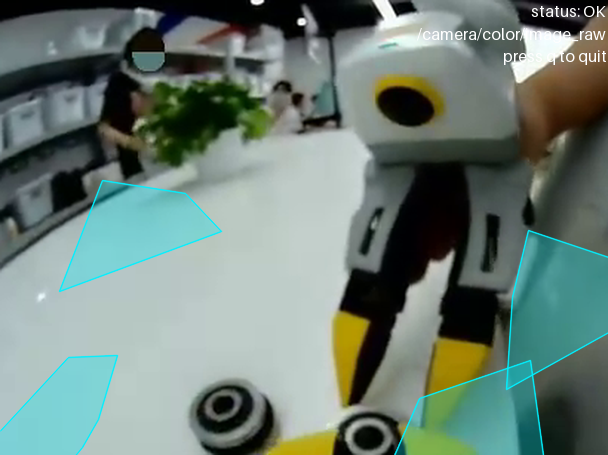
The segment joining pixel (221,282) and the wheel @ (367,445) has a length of 219 mm.
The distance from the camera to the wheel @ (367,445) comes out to 104 mm.
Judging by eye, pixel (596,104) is 143 mm from the camera.
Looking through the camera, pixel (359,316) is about 141 mm away.
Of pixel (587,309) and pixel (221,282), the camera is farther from pixel (221,282).
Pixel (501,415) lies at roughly 113 mm from the camera.
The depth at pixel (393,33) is 106 mm.
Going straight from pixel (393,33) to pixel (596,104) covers 178 mm.
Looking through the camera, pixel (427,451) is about 73 mm away.
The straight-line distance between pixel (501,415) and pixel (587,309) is 87 mm.
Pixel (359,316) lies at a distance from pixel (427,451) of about 74 mm.
